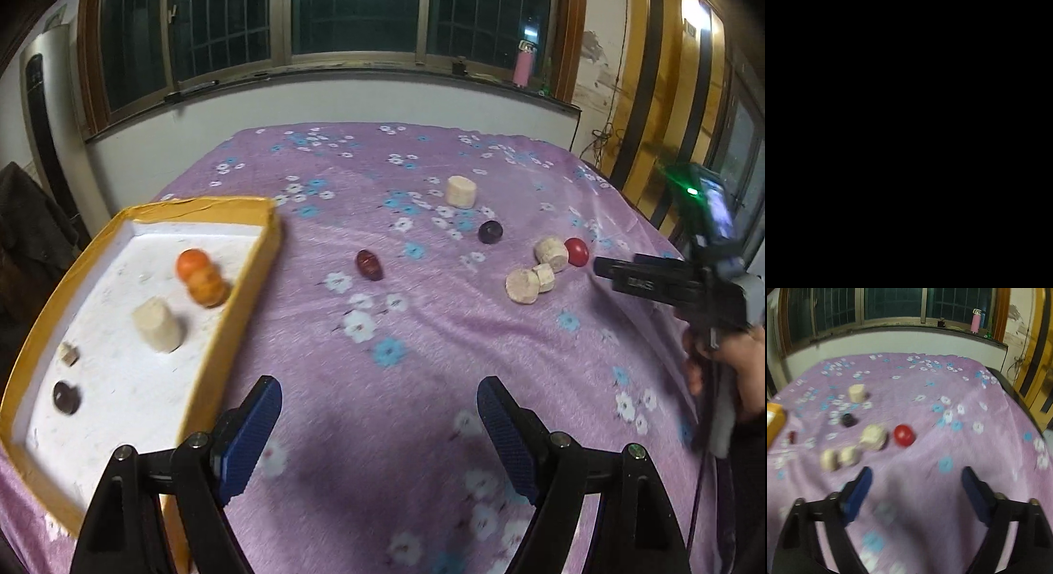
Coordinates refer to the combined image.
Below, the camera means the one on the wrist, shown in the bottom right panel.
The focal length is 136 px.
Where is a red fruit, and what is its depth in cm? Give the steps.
Pixel: (903, 435)
Endpoints: (895, 427), (911, 444)
Span in the image = sqrt((911 - 895)^2 + (444 - 427)^2) = 23 px
Actual span ≈ 3.0 cm
Distance from the camera = focal length * actual span / span in the image = 136 * 3.0 / 23 = 17.7 cm
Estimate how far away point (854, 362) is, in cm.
41.9
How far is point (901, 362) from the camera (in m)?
0.404
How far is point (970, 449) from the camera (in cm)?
18.0
